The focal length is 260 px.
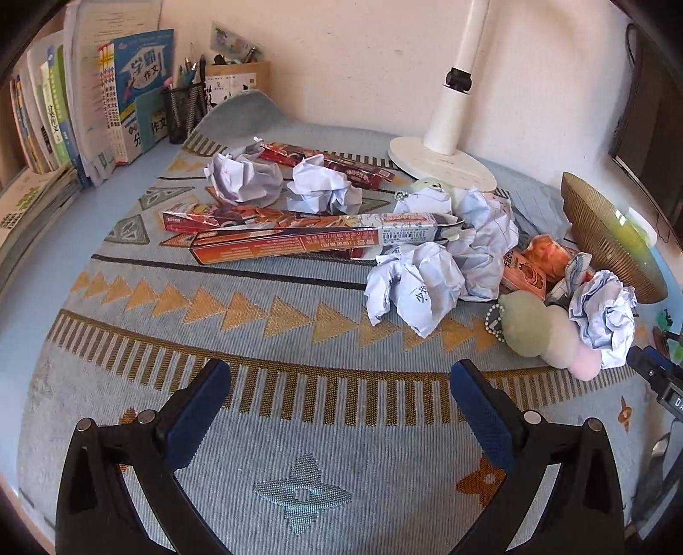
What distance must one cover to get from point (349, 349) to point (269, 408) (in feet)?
0.180

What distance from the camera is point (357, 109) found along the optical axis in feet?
1.145

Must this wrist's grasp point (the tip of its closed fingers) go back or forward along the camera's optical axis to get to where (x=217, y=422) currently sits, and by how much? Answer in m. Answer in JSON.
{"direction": "back", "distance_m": 0.023}

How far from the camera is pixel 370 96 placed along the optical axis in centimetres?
33.0

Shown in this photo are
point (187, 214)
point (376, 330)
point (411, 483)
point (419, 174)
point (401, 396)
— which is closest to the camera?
point (411, 483)

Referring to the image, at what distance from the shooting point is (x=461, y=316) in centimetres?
16.6

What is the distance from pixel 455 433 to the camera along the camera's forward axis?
0.116m

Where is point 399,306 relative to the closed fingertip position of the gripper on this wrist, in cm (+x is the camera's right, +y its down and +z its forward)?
(3.1, -2.4, 0.1)

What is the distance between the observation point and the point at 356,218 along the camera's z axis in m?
0.147

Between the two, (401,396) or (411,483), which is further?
(401,396)

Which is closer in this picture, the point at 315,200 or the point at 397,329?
the point at 397,329

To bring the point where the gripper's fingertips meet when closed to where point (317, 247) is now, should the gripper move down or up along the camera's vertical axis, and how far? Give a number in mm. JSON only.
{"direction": "up", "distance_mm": 57}

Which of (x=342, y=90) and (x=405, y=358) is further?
(x=342, y=90)

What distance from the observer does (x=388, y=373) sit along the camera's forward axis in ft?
0.445

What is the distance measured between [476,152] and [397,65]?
0.207 m

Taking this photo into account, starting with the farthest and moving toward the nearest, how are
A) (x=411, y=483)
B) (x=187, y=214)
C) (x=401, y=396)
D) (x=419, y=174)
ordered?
1. (x=419, y=174)
2. (x=187, y=214)
3. (x=401, y=396)
4. (x=411, y=483)

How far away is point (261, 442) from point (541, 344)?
17.6cm

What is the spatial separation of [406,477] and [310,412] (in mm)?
59

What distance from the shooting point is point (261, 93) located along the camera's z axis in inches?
10.63

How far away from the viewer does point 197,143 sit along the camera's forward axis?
0.272 metres

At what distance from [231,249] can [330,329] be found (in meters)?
0.079

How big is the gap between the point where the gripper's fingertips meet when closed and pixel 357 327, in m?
0.026

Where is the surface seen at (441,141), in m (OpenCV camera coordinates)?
(0.144, -0.201, 0.308)

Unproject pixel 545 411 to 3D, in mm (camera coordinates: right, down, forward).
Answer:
(141, 86, 122)

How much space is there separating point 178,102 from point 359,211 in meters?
0.337

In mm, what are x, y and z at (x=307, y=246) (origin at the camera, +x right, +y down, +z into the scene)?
(-19, -23, 153)

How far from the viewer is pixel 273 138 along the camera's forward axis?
0.322m
